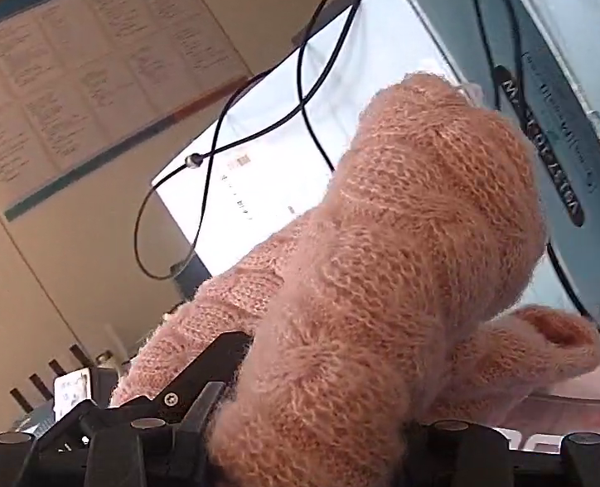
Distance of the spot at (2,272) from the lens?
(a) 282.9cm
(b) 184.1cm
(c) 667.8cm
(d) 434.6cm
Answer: b
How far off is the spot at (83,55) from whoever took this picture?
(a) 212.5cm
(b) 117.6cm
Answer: a
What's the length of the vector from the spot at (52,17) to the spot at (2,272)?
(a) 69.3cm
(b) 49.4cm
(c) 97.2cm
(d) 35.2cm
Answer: c
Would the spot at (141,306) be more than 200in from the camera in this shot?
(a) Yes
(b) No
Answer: b
